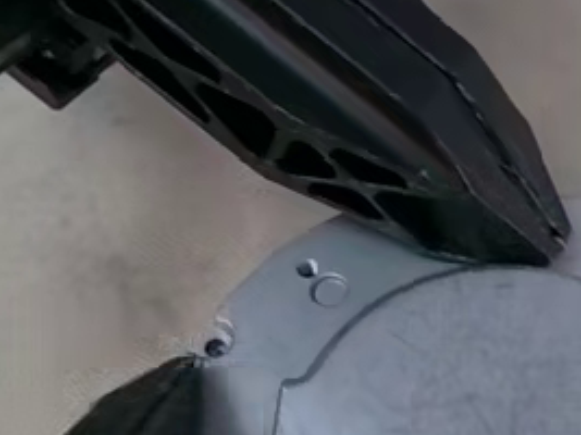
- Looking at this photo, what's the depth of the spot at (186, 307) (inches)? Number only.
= 6.2
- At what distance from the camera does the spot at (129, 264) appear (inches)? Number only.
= 6.4
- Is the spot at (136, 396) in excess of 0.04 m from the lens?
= Yes
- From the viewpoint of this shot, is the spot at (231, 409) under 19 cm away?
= Yes
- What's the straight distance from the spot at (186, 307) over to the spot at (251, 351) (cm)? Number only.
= 5.3
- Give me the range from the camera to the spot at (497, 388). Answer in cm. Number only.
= 9.6
